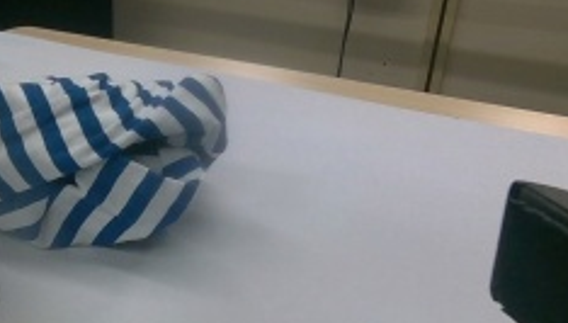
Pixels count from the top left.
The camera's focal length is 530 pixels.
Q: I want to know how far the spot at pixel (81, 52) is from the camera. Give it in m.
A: 0.543 m.
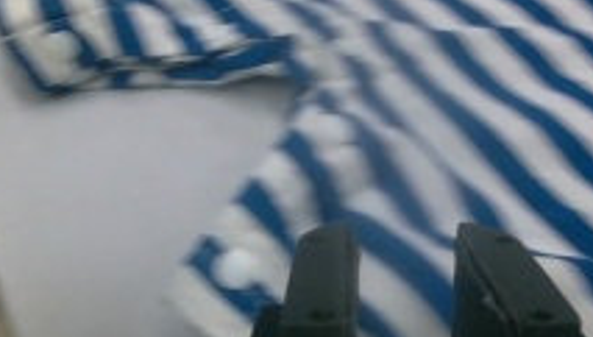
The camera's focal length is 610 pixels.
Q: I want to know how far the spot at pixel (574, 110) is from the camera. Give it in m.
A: 0.177 m.
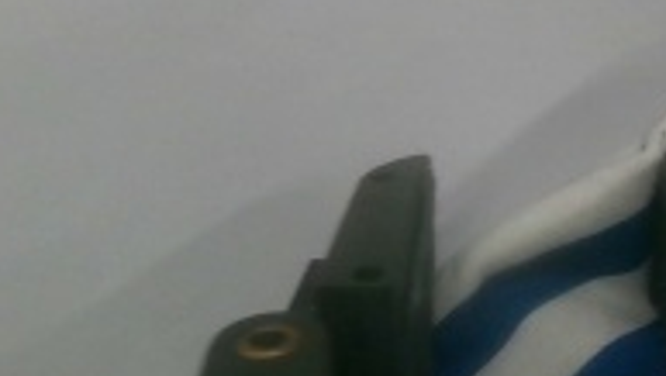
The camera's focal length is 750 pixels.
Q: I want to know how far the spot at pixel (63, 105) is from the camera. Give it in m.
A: 0.130 m.
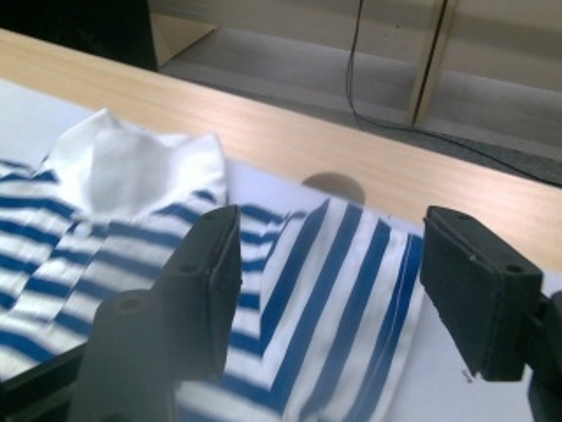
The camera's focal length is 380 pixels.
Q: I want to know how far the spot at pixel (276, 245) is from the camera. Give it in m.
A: 0.200 m.
